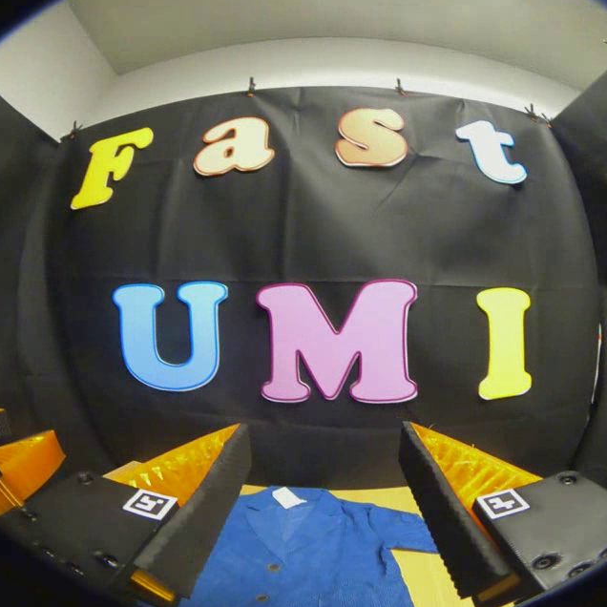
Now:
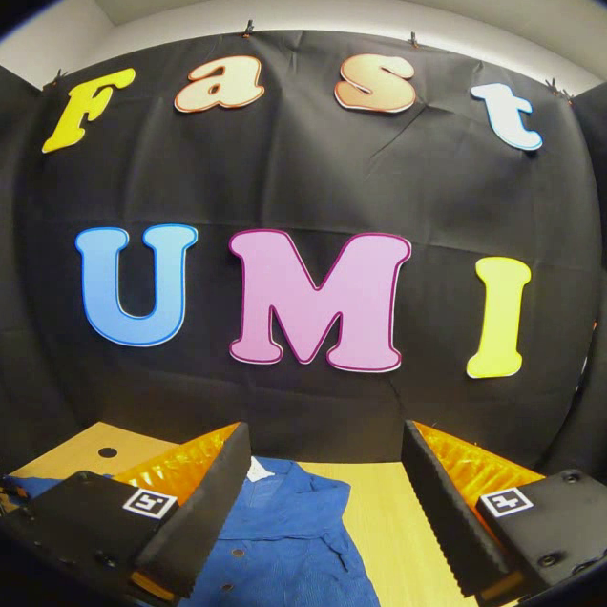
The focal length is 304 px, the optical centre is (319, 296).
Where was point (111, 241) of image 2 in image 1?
[147, 297]
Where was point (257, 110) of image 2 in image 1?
[269, 171]
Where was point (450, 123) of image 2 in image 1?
[440, 169]
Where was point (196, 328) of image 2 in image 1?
[230, 373]
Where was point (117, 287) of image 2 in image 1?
[155, 338]
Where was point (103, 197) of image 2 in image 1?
[137, 256]
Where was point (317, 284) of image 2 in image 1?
[336, 329]
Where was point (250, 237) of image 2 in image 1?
[275, 291]
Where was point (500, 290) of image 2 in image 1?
[502, 318]
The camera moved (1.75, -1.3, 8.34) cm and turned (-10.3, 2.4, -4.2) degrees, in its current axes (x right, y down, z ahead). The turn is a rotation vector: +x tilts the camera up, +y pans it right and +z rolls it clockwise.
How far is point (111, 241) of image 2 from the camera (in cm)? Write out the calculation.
Same point in image 1: (147, 297)
Lens distortion: too large to triangulate
Depth ≈ 60.9 cm
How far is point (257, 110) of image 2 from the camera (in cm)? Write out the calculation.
Same point in image 1: (269, 171)
Lens distortion: too large to triangulate
Depth ≈ 60.0 cm
